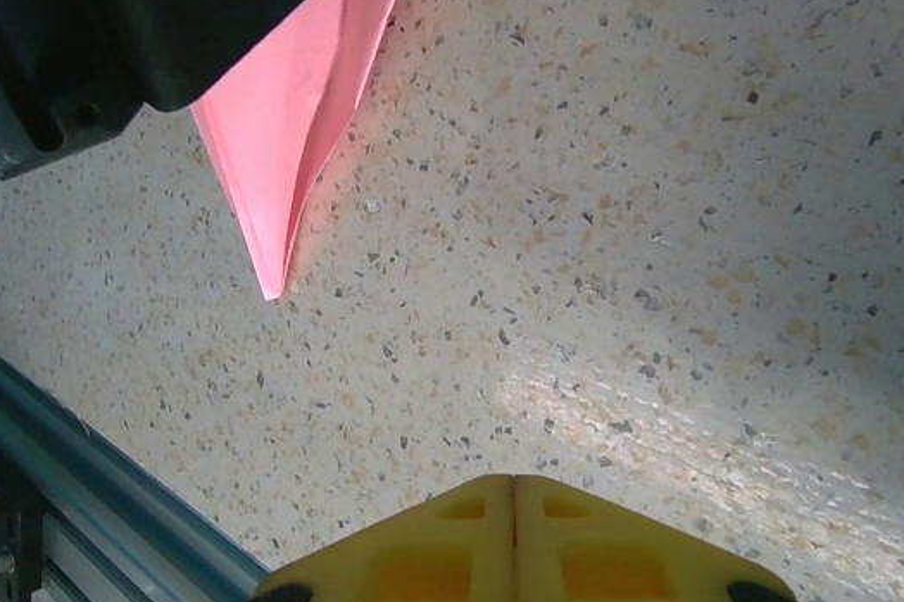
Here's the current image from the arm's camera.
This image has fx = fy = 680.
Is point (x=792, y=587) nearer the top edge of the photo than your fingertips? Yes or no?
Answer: No.
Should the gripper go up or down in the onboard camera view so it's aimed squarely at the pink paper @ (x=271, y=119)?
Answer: up
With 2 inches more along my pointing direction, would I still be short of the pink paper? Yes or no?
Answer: Yes.
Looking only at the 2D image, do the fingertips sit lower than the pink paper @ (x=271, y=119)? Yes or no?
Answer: Yes.
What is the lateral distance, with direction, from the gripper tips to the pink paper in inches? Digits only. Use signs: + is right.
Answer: -2.6
